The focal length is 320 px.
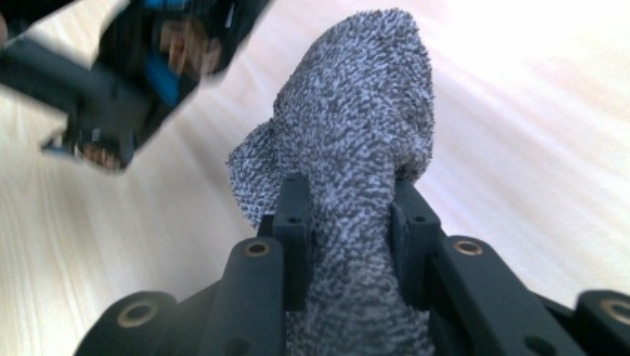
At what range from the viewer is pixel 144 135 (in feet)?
0.41

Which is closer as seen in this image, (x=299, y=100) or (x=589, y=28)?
(x=299, y=100)

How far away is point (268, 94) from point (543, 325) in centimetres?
22.3

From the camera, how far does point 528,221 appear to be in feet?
0.55

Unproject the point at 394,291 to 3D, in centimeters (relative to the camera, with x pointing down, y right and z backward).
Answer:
(2.7, 1.9, -7.7)

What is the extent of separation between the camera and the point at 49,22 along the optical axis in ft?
1.17

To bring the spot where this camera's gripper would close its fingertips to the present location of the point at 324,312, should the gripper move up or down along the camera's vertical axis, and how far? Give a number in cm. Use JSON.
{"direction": "down", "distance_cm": 2.4}

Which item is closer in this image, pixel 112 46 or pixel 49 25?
pixel 112 46

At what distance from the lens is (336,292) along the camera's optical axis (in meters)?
0.08

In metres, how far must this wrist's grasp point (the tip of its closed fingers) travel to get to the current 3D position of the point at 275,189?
0.02

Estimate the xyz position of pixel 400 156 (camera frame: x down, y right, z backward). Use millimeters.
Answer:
(-6, 25, -93)

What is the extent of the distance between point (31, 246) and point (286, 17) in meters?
0.26

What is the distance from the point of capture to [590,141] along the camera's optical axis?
18.2 cm

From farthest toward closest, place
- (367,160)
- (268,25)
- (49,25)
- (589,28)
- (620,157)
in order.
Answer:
1. (49,25)
2. (268,25)
3. (589,28)
4. (620,157)
5. (367,160)

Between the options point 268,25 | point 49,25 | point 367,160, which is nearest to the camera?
point 367,160

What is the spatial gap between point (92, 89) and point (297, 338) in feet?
0.31

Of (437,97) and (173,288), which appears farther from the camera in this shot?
(437,97)

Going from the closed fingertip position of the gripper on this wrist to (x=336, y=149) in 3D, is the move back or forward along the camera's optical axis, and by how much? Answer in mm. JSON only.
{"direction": "back", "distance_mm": 21}

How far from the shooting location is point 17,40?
0.09 meters

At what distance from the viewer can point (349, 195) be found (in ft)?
0.28

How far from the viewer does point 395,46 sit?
9.7 cm

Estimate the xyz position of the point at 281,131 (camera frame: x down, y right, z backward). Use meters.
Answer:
(-0.017, -0.012, -0.116)

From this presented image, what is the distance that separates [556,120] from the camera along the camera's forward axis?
0.19m

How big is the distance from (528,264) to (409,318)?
11.8cm

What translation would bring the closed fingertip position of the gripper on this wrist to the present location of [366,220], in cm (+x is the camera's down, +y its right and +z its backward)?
(0.2, 0.4, 3.0)

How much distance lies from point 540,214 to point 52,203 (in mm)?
315

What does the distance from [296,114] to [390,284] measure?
5.9 centimetres
